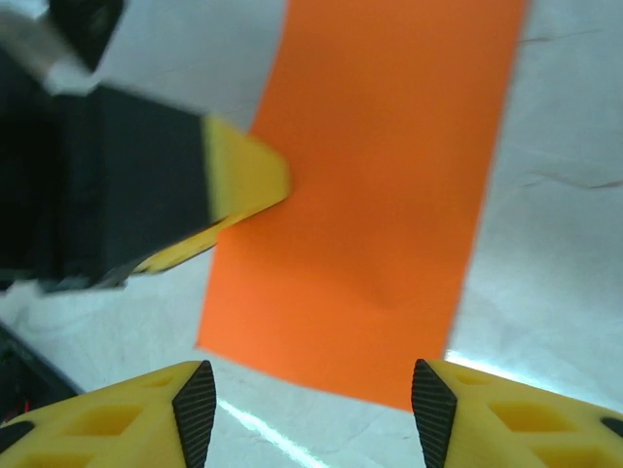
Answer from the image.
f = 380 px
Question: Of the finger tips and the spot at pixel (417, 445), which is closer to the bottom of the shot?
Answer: the spot at pixel (417, 445)

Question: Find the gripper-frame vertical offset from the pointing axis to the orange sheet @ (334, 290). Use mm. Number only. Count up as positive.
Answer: -28

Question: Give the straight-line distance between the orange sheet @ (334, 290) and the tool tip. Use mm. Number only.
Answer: 85

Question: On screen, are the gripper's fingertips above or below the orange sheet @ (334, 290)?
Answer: below

